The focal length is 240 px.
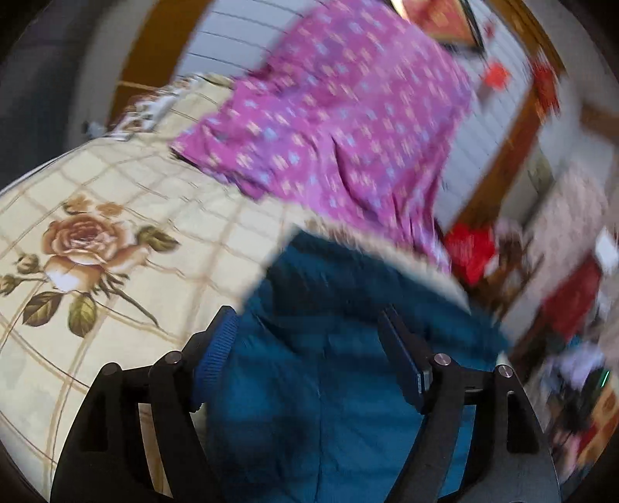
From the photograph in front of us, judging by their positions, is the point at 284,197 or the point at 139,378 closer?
the point at 139,378

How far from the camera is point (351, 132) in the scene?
0.88m

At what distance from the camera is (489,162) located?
1097 millimetres

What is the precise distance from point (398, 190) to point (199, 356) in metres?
1.12

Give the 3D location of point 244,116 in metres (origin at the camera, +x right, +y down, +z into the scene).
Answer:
(-0.182, -0.401, 0.598)

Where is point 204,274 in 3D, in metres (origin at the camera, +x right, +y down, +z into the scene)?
(-0.144, 0.030, 0.313)

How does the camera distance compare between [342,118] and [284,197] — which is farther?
[342,118]

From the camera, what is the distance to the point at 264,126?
62.0 centimetres

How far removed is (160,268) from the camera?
0.28 meters

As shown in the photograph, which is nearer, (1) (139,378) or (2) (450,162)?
(1) (139,378)

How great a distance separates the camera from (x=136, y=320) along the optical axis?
0.21 metres

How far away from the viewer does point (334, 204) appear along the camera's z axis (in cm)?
91.4

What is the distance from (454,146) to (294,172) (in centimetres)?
99.1

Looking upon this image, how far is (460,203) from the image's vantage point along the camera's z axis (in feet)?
4.10

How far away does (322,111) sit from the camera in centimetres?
84.1

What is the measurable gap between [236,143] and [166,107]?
335mm

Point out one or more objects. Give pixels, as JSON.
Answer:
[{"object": "teal jacket", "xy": [329, 348]}]

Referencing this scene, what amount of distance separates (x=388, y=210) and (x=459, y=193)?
0.60m
